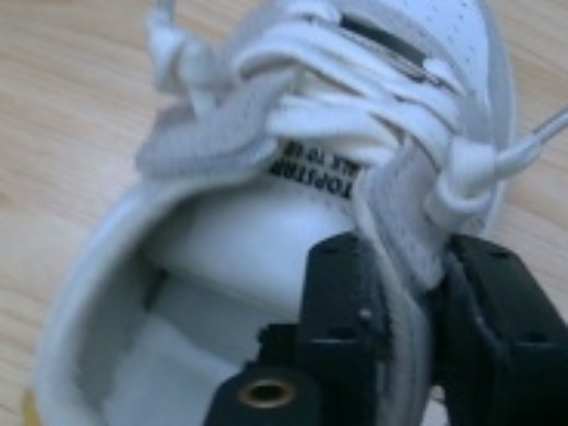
(1) Say the depth of the spot at (492, 294).
(A) 25.2 centimetres
(B) 4.8 centimetres
(C) 8.3 centimetres
(D) 14.5 centimetres
Solution: C
(2) depth from camera for the spot at (106, 81)
(A) 60.9 centimetres
(B) 18.6 centimetres
(C) 41.0 centimetres
(D) 27.6 centimetres
Solution: B
(3) I need to know: is the spot at (146, 118) nearer the camera than the spot at (517, 402) is?
(A) No
(B) Yes
Solution: A
(4) What depth would a depth sensor at the camera report for the spot at (10, 257)?
(A) 4.1 centimetres
(B) 16.2 centimetres
(C) 8.2 centimetres
Solution: B
(5) Depth to the spot at (94, 205), please.
(A) 11.9 centimetres
(B) 16.9 centimetres
Solution: B
(6) distance from camera to the spot at (29, 109)?
(A) 59.0 centimetres
(B) 10.0 centimetres
(C) 32.7 centimetres
(D) 18.1 centimetres
Solution: D
(7) Estimate the real-world distance between the spot at (517, 402) and the spot at (146, 118).
(A) 54.0 centimetres
(B) 6.6 centimetres
(C) 26.8 centimetres
(D) 13.4 centimetres
Solution: D
(8) Report the point-to-point distance between the spot at (492, 294) and the spot at (94, 205).
(A) 21.7 centimetres
(B) 11.3 centimetres
(C) 5.9 centimetres
(D) 3.1 centimetres
Solution: B
